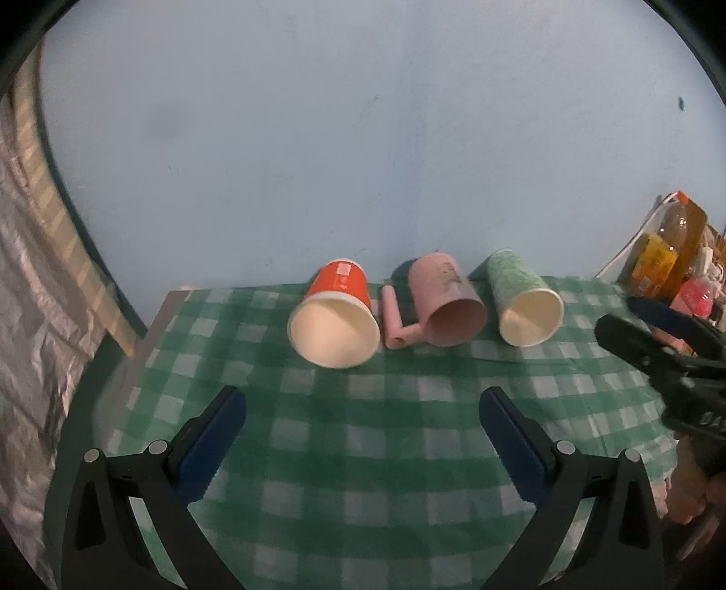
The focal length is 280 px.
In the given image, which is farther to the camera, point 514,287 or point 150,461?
point 514,287

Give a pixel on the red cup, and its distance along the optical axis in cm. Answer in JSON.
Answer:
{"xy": [337, 301], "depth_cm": 24.7}

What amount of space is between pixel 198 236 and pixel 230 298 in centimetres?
9.8

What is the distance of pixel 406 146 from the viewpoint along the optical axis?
273 mm

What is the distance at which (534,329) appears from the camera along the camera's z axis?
0.313 m

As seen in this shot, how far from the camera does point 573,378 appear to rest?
26.7cm

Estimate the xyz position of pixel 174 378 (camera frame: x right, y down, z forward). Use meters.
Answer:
(-0.212, 0.082, 0.257)

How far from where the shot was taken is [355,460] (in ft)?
0.694

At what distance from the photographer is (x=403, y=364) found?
28.9cm

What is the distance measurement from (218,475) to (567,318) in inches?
19.27

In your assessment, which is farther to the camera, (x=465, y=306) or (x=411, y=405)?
(x=465, y=306)

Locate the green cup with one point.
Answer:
(527, 301)

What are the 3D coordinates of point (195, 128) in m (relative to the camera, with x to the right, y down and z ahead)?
(-0.190, -0.203, 0.228)

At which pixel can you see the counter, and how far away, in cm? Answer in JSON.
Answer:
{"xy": [363, 408], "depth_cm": 25.0}

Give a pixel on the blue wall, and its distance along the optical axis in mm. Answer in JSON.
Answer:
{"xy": [363, 135], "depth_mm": 263}

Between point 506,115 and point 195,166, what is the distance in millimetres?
376

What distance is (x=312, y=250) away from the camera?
357 millimetres

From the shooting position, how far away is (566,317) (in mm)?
347

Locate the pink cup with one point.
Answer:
[447, 304]

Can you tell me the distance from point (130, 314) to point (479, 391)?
0.576 metres

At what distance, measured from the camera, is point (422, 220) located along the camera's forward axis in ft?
1.110
